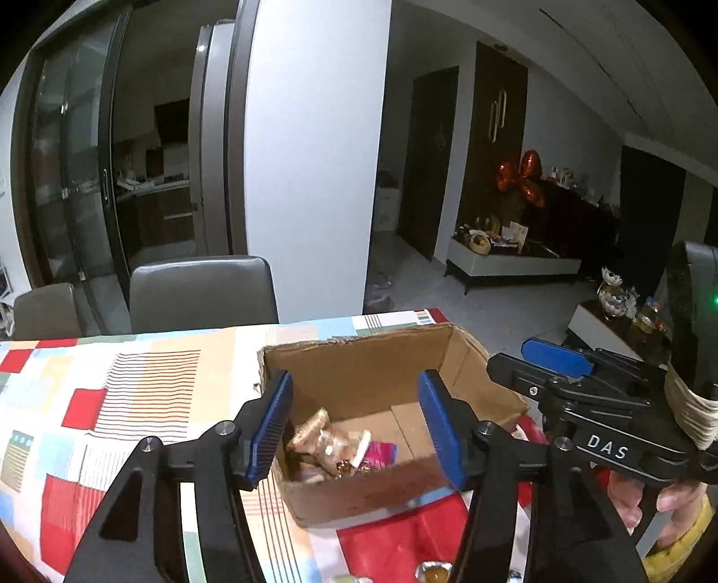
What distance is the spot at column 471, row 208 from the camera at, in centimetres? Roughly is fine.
Close to 226 centimetres.
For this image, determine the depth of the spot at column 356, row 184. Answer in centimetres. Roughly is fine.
Roughly 119 centimetres.
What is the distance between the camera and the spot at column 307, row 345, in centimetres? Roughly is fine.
Approximately 28 centimetres.
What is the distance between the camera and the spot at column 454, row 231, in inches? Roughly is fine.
I'd estimate 93 inches.
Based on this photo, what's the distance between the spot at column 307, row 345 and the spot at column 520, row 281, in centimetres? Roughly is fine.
Straight line: 302 centimetres.
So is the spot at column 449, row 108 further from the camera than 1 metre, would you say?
yes
